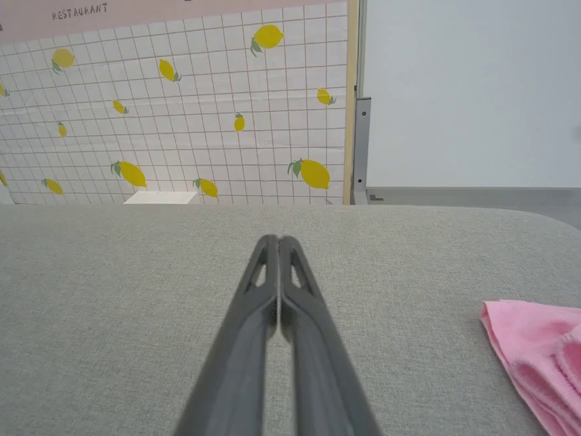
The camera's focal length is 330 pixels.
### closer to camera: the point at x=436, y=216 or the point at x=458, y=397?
the point at x=458, y=397

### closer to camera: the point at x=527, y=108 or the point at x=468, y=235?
the point at x=468, y=235

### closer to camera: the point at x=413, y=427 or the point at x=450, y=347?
the point at x=413, y=427

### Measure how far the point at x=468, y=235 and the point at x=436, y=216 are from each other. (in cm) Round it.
approximately 5 cm

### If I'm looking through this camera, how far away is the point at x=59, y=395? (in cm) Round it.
approximately 20 cm

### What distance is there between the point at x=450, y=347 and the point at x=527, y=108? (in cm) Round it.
approximately 89 cm

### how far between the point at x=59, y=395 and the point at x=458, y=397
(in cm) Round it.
approximately 26 cm

